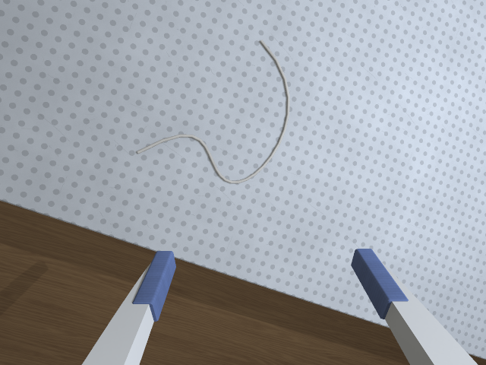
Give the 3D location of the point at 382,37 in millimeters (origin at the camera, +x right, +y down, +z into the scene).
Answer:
(194, -201, 316)

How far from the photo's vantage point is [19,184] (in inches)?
9.76

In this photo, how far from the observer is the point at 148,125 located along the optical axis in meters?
0.268

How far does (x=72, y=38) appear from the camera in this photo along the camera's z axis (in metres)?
0.252

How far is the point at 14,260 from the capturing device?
0.793 metres

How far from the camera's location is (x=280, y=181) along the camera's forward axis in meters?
0.298

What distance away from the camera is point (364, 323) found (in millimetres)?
1039

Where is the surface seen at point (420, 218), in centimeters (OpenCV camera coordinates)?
(26.3, 5.3, 33.7)

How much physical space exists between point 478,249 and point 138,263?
0.939 meters

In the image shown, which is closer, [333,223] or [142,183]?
[142,183]

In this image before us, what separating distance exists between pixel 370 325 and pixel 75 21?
1.384 meters

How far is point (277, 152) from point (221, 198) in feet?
0.301

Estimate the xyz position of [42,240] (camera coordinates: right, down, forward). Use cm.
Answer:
(-70.7, 20.5, 80.6)

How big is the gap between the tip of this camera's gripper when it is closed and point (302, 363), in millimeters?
1180

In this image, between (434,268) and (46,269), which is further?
(46,269)

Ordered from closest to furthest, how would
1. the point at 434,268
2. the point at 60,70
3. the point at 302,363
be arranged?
the point at 60,70, the point at 434,268, the point at 302,363

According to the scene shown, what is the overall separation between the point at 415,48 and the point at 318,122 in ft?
0.601

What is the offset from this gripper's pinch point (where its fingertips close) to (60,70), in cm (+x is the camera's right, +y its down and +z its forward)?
(-21.1, -16.2, 13.2)

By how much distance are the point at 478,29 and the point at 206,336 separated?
1140 mm

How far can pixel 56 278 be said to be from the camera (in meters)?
0.818

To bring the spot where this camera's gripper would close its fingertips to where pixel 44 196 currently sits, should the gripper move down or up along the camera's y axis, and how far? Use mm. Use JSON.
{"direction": "up", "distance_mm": 24}

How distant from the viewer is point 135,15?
0.261 m

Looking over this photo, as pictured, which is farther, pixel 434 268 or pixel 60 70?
pixel 434 268

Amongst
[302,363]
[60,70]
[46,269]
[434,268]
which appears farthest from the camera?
[302,363]

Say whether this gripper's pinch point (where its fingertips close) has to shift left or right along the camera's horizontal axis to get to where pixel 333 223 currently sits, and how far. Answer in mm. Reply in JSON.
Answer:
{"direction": "right", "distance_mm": 114}

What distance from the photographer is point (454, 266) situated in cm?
35.0

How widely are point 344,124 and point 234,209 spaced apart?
7.39 inches
